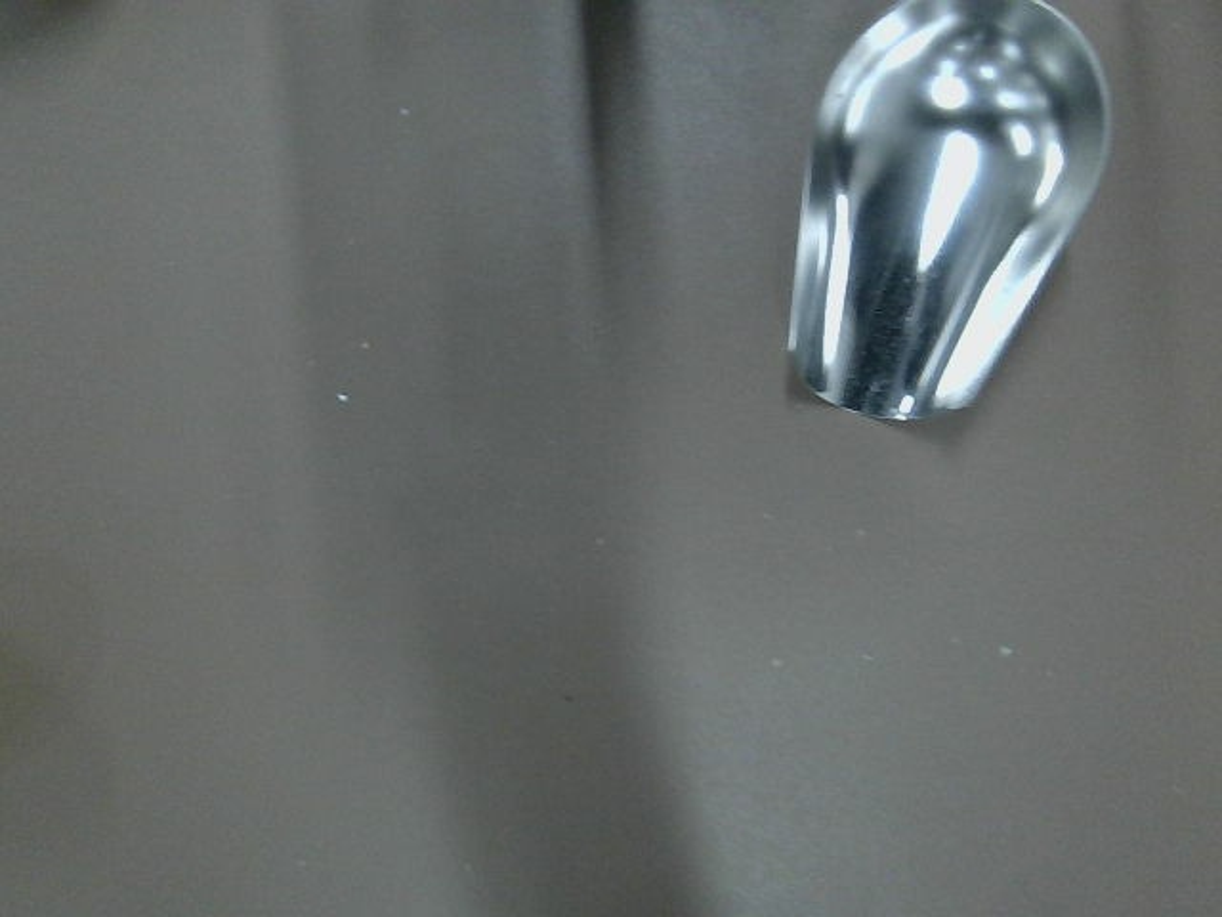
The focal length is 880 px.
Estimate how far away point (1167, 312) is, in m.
0.330
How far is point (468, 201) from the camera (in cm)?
35.3
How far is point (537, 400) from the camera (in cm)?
35.1
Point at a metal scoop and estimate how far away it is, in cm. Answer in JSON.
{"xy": [961, 134], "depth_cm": 30.9}
